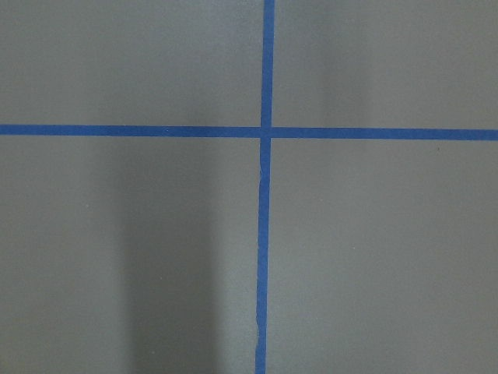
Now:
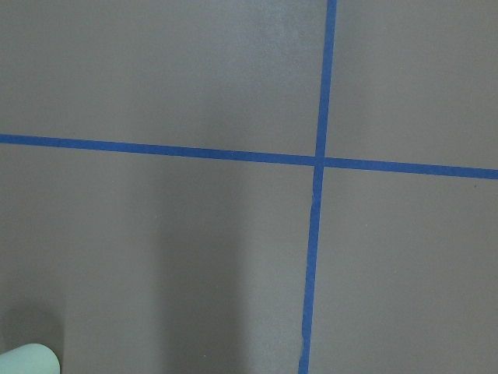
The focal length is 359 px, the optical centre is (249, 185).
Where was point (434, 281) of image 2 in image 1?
[397, 256]
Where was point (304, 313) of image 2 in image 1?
[258, 299]
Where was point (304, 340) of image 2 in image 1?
[260, 327]
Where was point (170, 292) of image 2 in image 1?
[110, 286]
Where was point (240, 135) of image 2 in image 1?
[176, 108]
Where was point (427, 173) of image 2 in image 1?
[385, 138]
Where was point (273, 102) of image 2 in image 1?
[210, 67]
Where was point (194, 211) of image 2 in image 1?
[131, 196]
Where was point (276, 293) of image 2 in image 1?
[227, 279]
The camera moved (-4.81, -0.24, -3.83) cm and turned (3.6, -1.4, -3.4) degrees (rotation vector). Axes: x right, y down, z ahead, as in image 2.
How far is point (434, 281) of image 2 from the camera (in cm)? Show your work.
Same point in image 1: (397, 256)
Lens distortion: small
With the camera's turn undone = (397, 256) rotated by (-3.6, 1.4, 3.4) degrees = (404, 290)
Parallax in x = 404 - 434 = -30 px
Pixels from centre = 404 - 249 = 155 px
Depth = (focal length * move right - pixels from centre * move ahead) / parallax = (359 * (-4.81) - 155 * (-3.83)) / (-30) = (-1726.79 - (-593.65)) / (-30) = -1133.14 / (-30) = 37.8 cm
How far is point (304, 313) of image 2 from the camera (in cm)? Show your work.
Same point in image 1: (258, 299)
Lens distortion: small
With the camera's turn undone = (258, 299) rotated by (-3.6, 1.4, 3.4) degrees = (259, 325)
Parallax in x = 259 - 304 = -45 px
Pixels from centre = 259 - 249 = 10 px
Depth = (focal length * move right - pixels from centre * move ahead) / parallax = (359 * (-4.81) - 10 * (-3.83)) / (-45) = (-1726.79 - (-38.3)) / (-45) = -1688.49 / (-45) = 37.5 cm
